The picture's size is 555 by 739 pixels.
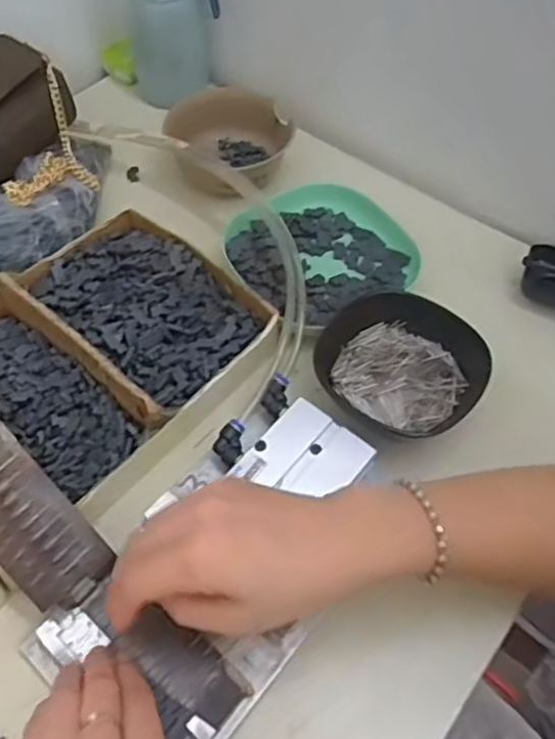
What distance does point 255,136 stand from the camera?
62.8 centimetres

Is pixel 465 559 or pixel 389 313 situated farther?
pixel 389 313

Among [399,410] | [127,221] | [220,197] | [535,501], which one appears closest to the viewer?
[535,501]

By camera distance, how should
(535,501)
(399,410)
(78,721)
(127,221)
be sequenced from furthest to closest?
(127,221) → (399,410) → (535,501) → (78,721)

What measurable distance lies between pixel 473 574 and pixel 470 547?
1.5cm

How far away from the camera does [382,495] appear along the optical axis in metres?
0.364

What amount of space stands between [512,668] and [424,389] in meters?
0.775

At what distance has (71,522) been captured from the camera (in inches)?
15.73

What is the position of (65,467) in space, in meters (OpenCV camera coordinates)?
(-0.133, 0.061, 0.436)

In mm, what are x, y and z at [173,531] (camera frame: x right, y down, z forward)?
(-49, 75, 330)

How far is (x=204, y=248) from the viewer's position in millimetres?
604

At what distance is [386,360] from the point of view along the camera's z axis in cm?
49.4

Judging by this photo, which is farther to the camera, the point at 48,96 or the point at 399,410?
the point at 48,96

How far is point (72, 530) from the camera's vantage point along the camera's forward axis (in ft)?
1.307

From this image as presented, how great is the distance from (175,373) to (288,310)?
9.1 centimetres

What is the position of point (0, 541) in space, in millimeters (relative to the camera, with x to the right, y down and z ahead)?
(-152, 94, 385)

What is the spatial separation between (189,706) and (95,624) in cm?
6.7

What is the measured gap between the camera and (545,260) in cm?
55.3

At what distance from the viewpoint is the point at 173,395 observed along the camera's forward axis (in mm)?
458

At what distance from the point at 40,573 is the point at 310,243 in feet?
1.065

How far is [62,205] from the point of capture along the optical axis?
54.6 cm

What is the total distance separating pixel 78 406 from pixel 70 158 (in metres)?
0.238

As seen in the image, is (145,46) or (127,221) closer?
(127,221)
